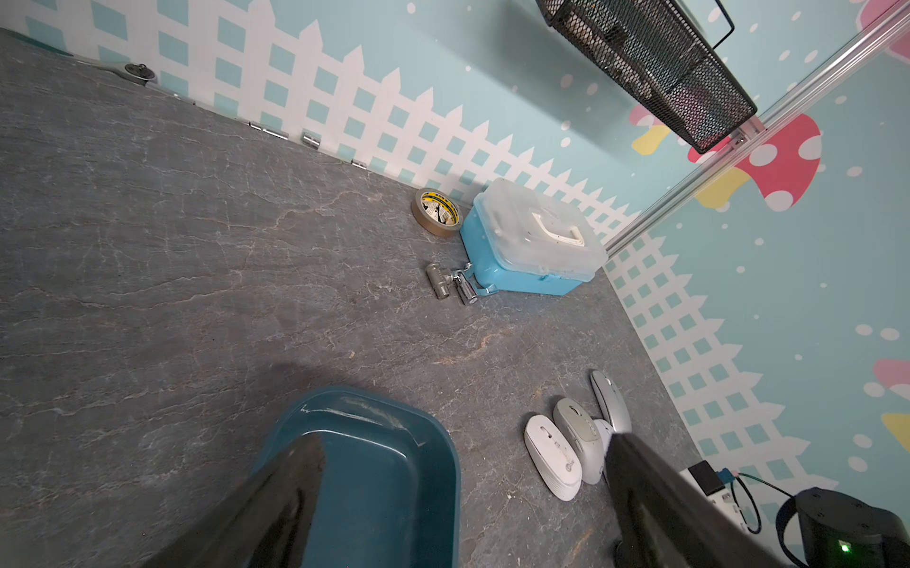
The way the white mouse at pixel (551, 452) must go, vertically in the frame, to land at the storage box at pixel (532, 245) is up.
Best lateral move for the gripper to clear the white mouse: left.
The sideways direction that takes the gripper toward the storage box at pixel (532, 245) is right.
